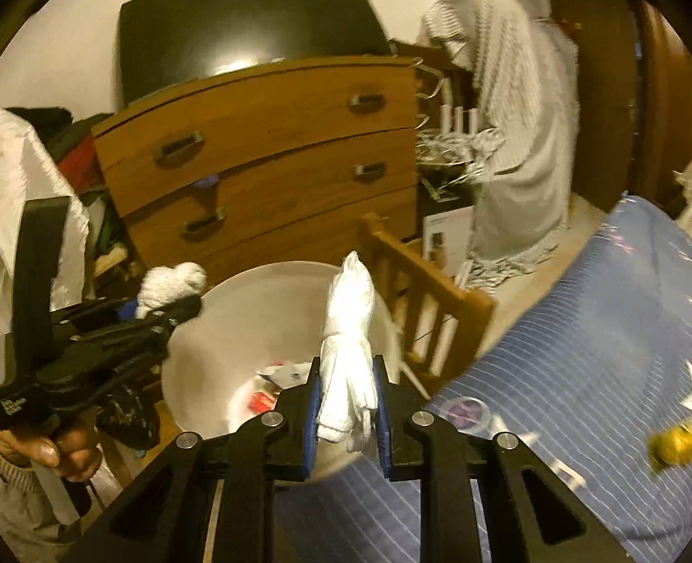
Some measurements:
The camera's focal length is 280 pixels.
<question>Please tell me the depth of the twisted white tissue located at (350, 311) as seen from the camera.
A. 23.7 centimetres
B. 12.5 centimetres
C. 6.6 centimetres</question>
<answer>B</answer>
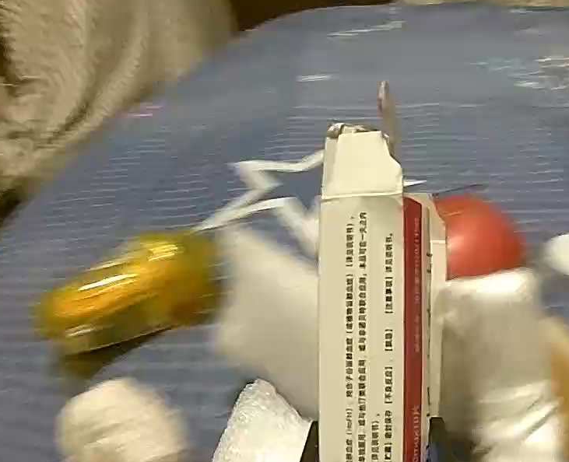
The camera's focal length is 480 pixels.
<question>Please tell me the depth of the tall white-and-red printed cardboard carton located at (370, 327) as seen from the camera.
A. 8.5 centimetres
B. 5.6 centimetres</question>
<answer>A</answer>
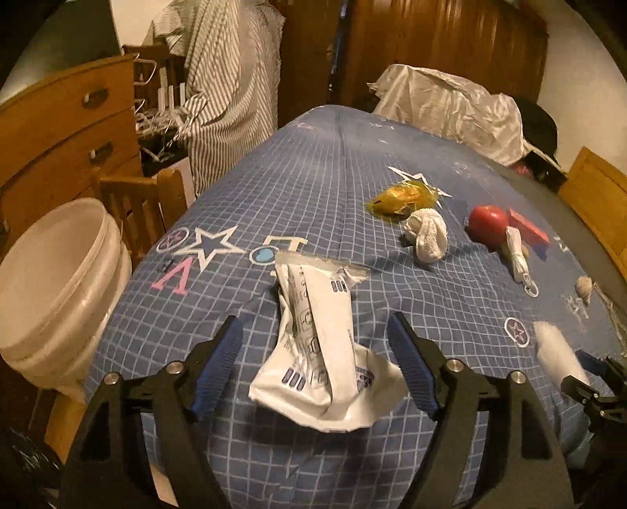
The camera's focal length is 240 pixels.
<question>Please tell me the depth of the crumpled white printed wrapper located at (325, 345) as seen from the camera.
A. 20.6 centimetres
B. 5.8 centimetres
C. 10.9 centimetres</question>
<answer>C</answer>
